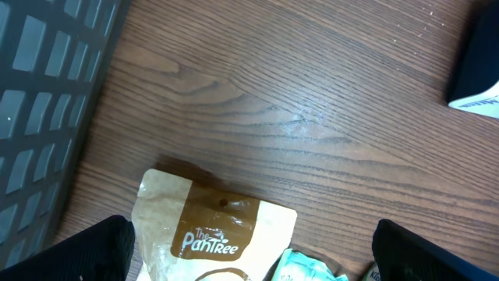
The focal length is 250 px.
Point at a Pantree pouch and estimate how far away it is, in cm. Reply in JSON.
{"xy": [214, 233], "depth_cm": 22.8}
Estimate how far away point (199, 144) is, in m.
0.251
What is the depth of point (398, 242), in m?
0.080
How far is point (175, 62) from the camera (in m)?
0.242
